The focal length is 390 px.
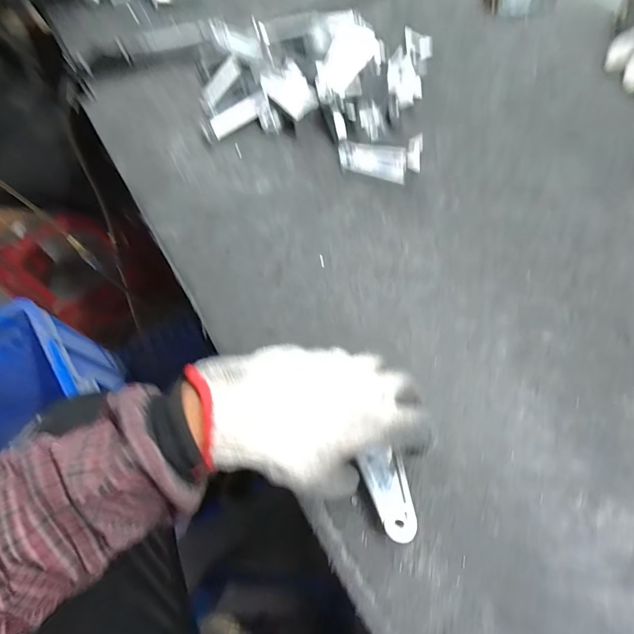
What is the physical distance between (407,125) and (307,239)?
0.223m

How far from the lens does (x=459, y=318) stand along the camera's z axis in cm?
39.1

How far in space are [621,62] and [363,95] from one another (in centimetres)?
39.5

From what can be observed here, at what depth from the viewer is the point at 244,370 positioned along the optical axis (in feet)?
0.823

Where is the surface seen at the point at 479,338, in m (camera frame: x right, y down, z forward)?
(0.161, 0.022, 0.381)

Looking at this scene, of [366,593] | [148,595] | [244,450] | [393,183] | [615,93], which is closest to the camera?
[244,450]

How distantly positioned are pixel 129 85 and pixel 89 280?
62.9 cm

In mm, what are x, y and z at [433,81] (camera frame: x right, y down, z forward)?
(163, -329, 539)

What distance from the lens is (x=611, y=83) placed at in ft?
1.791

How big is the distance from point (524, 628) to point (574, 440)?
15.4cm

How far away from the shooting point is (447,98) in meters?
0.528

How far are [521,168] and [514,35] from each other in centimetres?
26.8

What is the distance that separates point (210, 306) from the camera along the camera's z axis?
396 mm

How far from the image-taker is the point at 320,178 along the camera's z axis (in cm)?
46.6

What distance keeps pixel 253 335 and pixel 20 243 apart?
72.1 cm

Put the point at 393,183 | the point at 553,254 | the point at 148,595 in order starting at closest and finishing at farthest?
the point at 148,595 → the point at 553,254 → the point at 393,183

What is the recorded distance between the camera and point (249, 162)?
0.482 m

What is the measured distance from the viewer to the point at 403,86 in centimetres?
49.7

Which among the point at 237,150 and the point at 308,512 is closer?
the point at 308,512

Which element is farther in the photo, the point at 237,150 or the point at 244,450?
the point at 237,150

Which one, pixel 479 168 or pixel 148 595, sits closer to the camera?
pixel 148 595

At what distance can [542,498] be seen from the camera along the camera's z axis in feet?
1.071

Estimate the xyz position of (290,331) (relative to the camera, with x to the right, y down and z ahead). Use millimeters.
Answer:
(-26, 15, 383)
